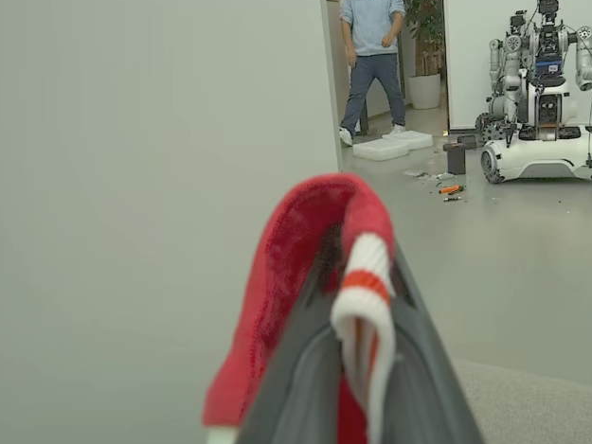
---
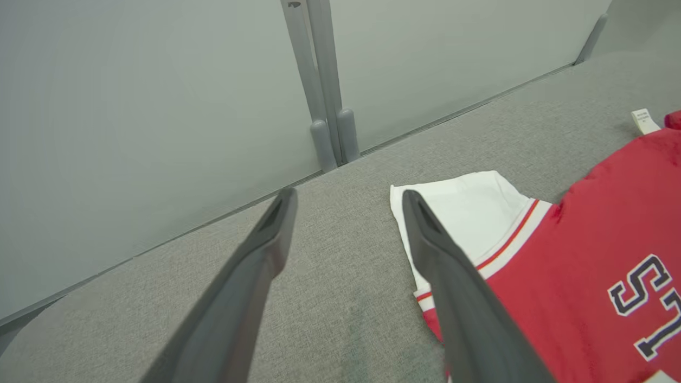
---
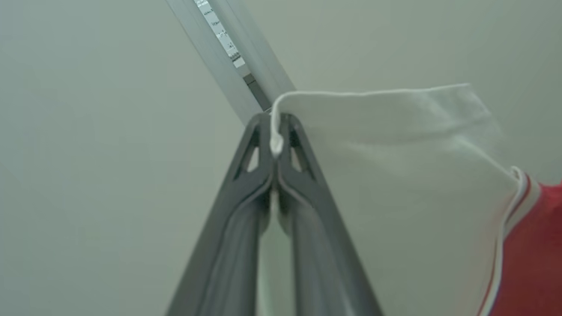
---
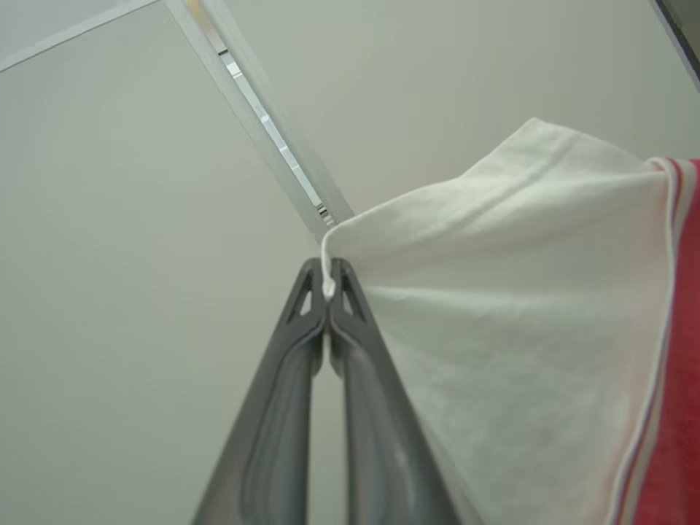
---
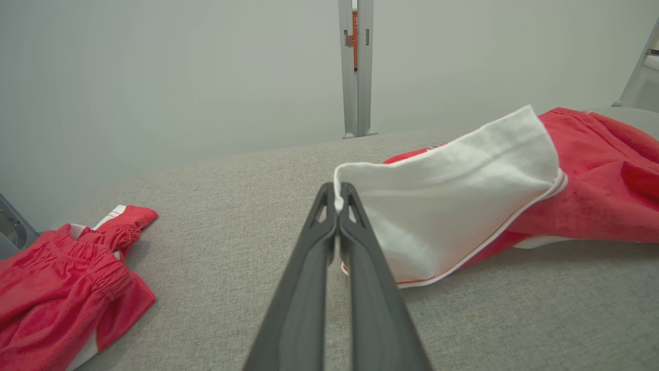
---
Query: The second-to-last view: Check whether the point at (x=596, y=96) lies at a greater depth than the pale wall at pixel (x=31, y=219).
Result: Yes
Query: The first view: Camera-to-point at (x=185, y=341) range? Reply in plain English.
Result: 0.70 m.
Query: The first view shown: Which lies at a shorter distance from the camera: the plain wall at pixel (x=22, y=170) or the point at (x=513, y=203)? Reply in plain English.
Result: The plain wall at pixel (x=22, y=170) is closer to the camera.
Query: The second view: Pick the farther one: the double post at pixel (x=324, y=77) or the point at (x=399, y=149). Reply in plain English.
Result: Looks like the double post at pixel (x=324, y=77).
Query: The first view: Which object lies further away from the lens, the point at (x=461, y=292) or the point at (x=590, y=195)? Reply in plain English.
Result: That's the point at (x=590, y=195).
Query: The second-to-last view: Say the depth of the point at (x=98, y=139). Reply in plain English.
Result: Somewhere near 0.53 m.
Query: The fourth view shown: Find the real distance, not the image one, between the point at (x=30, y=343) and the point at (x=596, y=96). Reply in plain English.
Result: They're about 1.17 m apart.
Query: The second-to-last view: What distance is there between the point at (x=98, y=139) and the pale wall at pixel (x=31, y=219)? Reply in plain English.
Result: Roughly 0.17 m in a straight line.
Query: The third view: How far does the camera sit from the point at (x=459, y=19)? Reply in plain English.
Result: 0.54 m or so.
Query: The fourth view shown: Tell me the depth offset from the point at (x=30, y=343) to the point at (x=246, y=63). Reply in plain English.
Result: I'd say 0.11 m.
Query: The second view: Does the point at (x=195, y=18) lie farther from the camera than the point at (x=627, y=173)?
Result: Yes
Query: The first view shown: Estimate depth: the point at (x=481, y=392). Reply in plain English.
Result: Estimated at 0.55 m.
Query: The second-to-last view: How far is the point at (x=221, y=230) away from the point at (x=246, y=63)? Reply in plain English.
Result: My estimate is 0.30 m.
